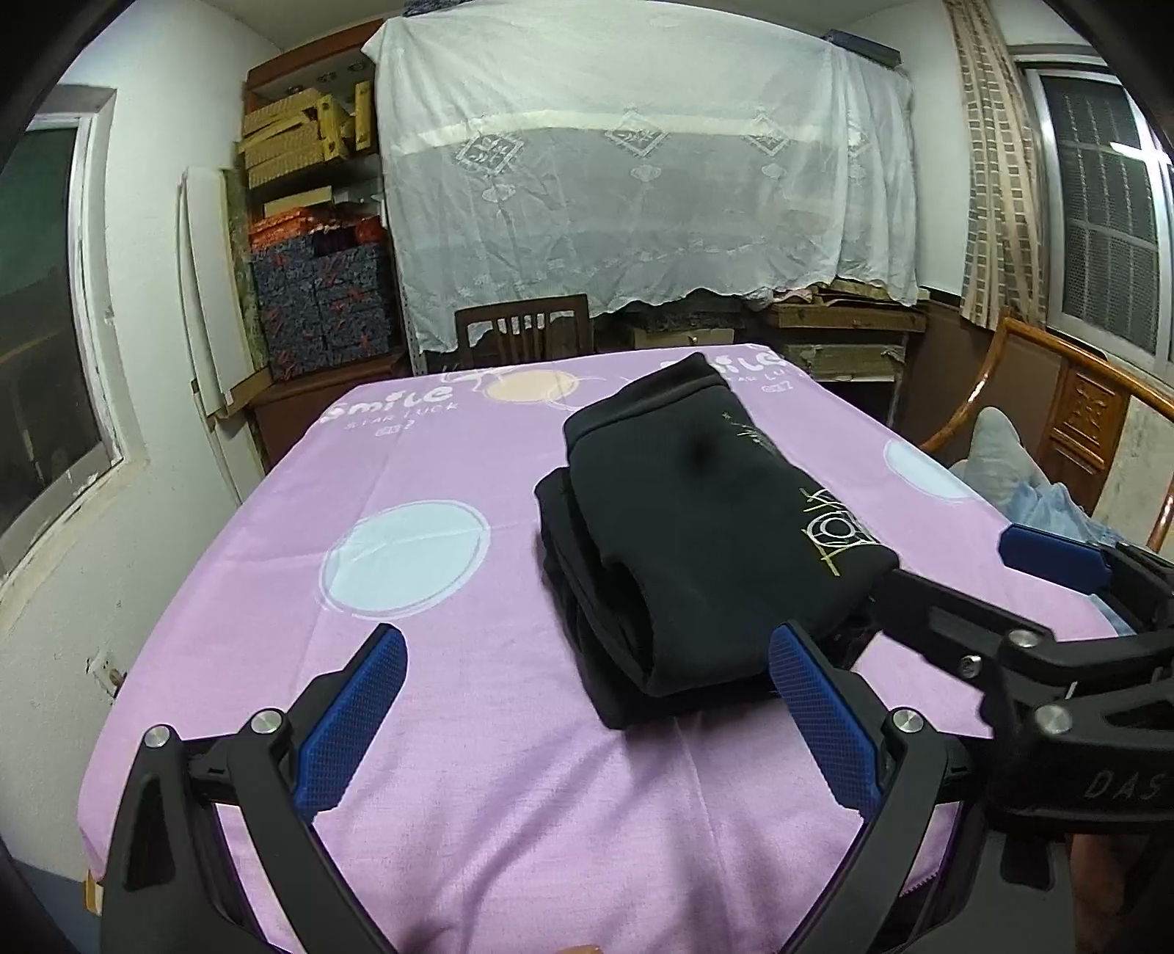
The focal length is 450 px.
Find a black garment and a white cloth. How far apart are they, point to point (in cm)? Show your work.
Black garment: pixel (687, 538), depth ≈ 23.0 cm
White cloth: pixel (613, 150), depth ≈ 101.9 cm
Gap in the image plane ≈ 102.8 cm
Depth gap = 101.9 − 23.0 = 78.9 cm
Distance = √(gap in the image plane² + depth gap²) = √(102.8² + 78.9²) = 129.6 cm
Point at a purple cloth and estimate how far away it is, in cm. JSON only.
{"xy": [495, 820], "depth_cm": 17.3}
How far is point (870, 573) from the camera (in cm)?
18.4
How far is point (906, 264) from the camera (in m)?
1.183
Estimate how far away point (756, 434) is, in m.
0.286
